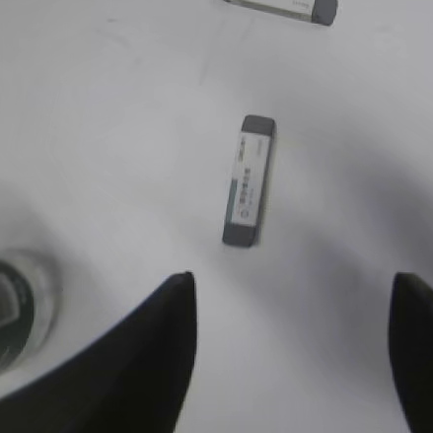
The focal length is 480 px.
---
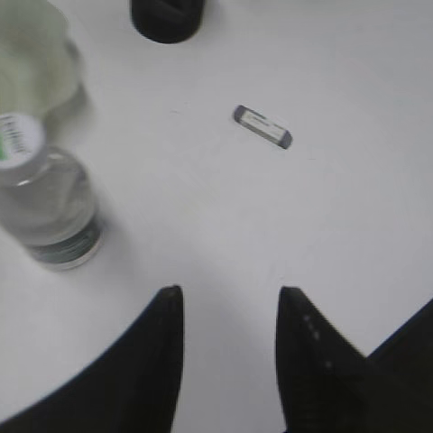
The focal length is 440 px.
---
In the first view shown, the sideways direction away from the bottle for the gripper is right.
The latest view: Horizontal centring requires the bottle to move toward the right.
